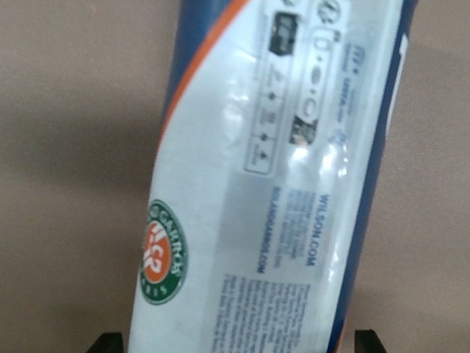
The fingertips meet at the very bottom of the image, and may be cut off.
How far to the left or right of where the gripper is pointing is the can near (291, 42)?
-> right 16 millimetres
In image space from the wrist cam, does the gripper go up or down toward the can near (291, 42)?
A) up
B) down
-> A
If I'm looking through this camera, how far away is the can near (291, 42)?
A) 60 millimetres
B) 93 millimetres
-> B
